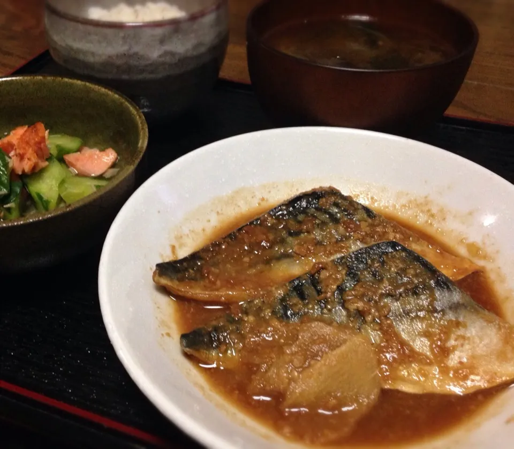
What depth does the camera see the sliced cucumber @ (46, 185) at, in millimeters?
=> 329
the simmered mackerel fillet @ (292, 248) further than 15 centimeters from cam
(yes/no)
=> yes
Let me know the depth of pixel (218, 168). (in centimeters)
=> 35
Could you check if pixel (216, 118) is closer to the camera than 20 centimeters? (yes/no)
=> no
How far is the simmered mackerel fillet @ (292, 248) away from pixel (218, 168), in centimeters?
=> 6
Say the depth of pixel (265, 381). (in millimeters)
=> 272
